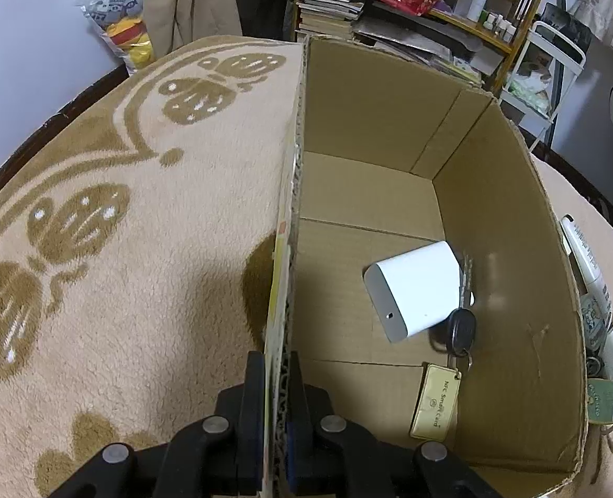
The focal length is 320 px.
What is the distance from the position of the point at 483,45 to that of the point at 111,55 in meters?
1.27

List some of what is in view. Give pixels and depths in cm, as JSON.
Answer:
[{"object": "black car key", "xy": [461, 330], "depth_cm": 18.9}, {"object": "beige patterned carpet", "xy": [67, 251], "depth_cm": 20.9}, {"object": "open cardboard box", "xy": [512, 230], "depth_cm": 17.6}, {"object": "yellow card tag", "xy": [435, 402], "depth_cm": 18.8}]

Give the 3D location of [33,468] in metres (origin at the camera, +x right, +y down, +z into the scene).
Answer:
(-0.181, 0.145, 0.118)

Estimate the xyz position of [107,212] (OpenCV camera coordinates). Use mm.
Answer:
(-163, -33, 231)

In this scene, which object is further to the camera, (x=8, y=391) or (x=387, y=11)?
(x=387, y=11)

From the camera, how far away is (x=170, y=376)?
17.4 cm

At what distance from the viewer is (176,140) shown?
0.28 metres

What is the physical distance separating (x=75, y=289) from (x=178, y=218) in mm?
97

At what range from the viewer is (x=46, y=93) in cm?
71.3

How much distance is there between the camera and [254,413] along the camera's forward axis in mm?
80

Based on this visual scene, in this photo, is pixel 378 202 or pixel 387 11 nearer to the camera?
pixel 378 202

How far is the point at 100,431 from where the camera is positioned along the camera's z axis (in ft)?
0.48

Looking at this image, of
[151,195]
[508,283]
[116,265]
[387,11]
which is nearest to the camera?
[508,283]

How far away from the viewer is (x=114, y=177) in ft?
0.83

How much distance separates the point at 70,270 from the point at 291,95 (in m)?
0.28

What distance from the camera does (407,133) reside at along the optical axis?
0.24 meters

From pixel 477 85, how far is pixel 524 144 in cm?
92.5

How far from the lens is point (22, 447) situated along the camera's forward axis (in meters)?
0.12
